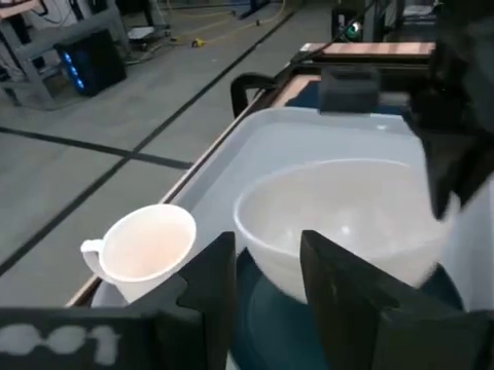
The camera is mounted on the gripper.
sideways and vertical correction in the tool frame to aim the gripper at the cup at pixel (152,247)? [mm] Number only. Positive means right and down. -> [-93, 103]
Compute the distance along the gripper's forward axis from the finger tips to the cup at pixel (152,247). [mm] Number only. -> 178
